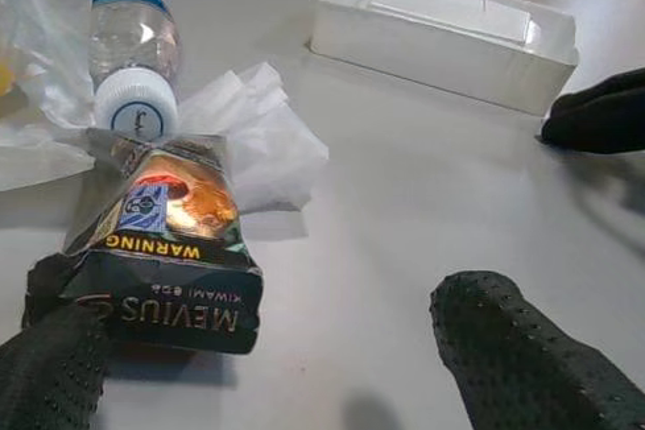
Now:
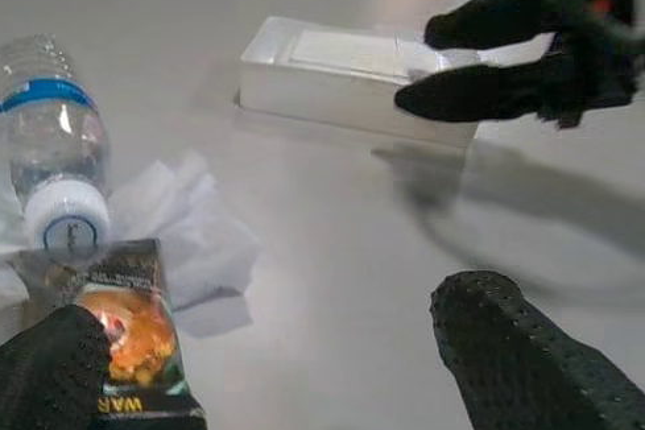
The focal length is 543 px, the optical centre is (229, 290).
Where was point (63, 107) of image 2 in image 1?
[143, 6]
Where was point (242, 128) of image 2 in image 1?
[312, 68]
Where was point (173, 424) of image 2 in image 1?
[229, 277]
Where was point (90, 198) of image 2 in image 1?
[161, 88]
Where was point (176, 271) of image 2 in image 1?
[239, 174]
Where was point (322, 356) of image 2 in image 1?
[376, 274]
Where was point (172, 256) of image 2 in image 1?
[236, 161]
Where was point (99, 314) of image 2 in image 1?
[164, 176]
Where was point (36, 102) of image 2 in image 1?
out of view
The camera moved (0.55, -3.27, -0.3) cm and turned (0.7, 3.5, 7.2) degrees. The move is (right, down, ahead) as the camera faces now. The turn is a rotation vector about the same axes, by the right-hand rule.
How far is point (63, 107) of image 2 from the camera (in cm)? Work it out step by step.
Match in image 1: (143, 6)
Lens distortion: small
Without the rotation = (143, 6) rotated by (-0.7, -3.5, -7.2) degrees = (74, 26)
Disparity in y = 26 - 107 = -81 px
Pixels from centre = 26 - 290 = -264 px
Depth = (focal length · move down - pixels from centre · move ahead) / disparity = (543 · (-3.27) - (-264) · (-0.3)) / (-81) = (-1775.61 - 79.2) / (-81) = -1854.81 / (-81) = 22.9 cm
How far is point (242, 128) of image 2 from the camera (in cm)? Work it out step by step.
Match in image 1: (312, 68)
Lens distortion: small
Without the rotation = (312, 68) rotated by (-0.7, -3.5, -7.2) degrees = (250, 70)
Disparity in y = 70 - 128 = -58 px
Pixels from centre = 70 - 290 = -220 px
Depth = (focal length · move down - pixels from centre · move ahead) / disparity = (543 · (-3.27) - (-220) · (-0.3)) / (-58) = (-1775.61 - 66) / (-58) = -1841.61 / (-58) = 31.8 cm
